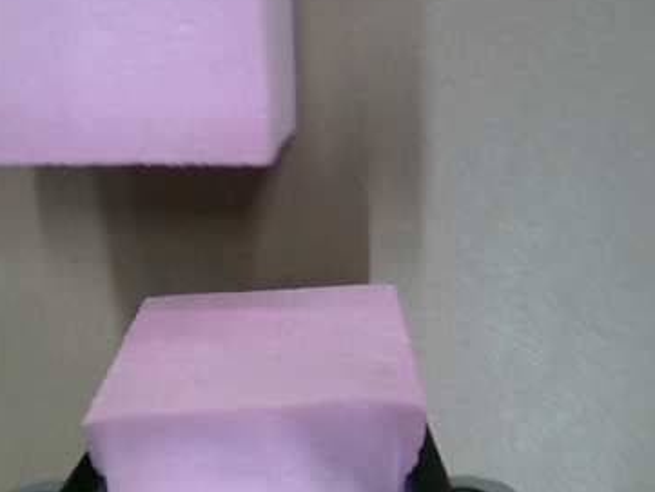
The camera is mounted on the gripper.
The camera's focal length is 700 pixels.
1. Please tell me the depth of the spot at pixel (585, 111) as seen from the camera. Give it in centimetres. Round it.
The camera is 19 centimetres from the spot at pixel (585, 111).
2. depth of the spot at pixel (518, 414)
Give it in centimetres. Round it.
About 22 centimetres from the camera.
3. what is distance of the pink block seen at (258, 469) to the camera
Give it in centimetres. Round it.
13 centimetres from the camera.
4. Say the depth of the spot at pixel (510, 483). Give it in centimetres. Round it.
Depth: 22 centimetres.
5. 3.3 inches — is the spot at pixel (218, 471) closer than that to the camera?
no
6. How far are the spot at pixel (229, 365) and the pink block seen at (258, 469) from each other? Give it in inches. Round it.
My estimate is 1 inch.
